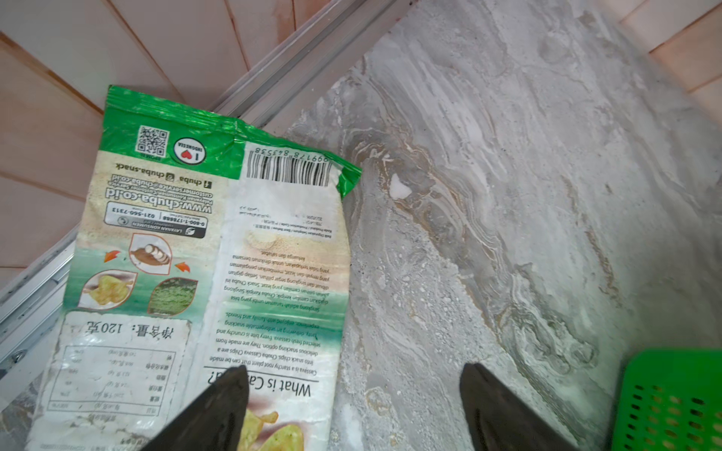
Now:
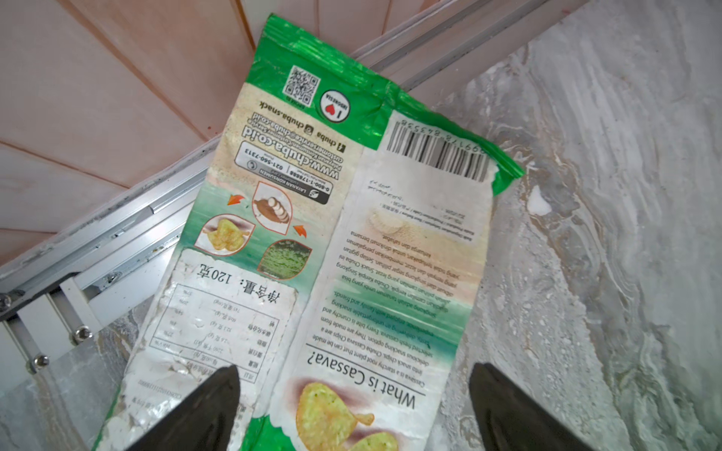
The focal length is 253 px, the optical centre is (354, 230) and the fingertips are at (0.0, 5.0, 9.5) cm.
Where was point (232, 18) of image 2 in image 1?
[70, 100]
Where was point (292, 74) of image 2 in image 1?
[141, 133]
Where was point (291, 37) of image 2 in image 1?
[134, 101]
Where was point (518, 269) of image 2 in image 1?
[392, 249]
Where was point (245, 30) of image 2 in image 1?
[88, 104]
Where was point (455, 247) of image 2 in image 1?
[321, 246]
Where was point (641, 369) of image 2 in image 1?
[515, 305]
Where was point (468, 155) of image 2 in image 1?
[314, 165]
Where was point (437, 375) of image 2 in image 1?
[326, 360]
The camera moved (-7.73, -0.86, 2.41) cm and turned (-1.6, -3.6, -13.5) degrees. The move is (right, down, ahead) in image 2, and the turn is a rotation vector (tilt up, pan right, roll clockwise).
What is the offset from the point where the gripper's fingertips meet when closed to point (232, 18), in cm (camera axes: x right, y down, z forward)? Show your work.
In image 1: (70, 100)
Lens distortion: small
With the camera's turn undone = (70, 100) rotated by (1.6, 3.6, 13.5) degrees = (135, 41)
Disparity in x = 135 - 232 = -97 px
Pixels from centre = 135 - 354 = -219 px
Depth = (focal length × move right - pixels from centre × move ahead) / disparity = (253 × (-7.73) - (-219) × 2.41) / (-97) = (-1955.69 - (-527.79)) / (-97) = -1427.9 / (-97) = 14.7 cm
Right of the camera ≈ -7.1 cm
Down from the camera ≈ -11.5 cm
Offset = (right, down, depth) - fingertips = (-7.1, -11.5, 14.7) - (0.0, 5.0, 9.5) = (-7.1, -16.5, 5.2) cm
Between the fingers? no
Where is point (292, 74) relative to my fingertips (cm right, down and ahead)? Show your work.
In image 1: (141, 133)
Lens distortion: small
With the camera's turn undone = (141, 133) rotated by (1.6, 3.6, 13.5) degrees = (192, 86)
Disparity in x = 192 - 292 = -100 px
Pixels from centre = 192 - 354 = -162 px
Depth = (focal length × move right - pixels from centre × move ahead) / disparity = (253 × (-7.73) - (-162) × 2.41) / (-100) = (-1955.69 - (-390.42)) / (-100) = -1565.27 / (-100) = 15.7 cm
Right of the camera ≈ -3.8 cm
Down from the camera ≈ -9.1 cm
Offset = (right, down, depth) - fingertips = (-3.8, -9.1, 15.7) - (0.0, 5.0, 9.5) = (-3.8, -14.1, 6.2) cm
Between the fingers? no
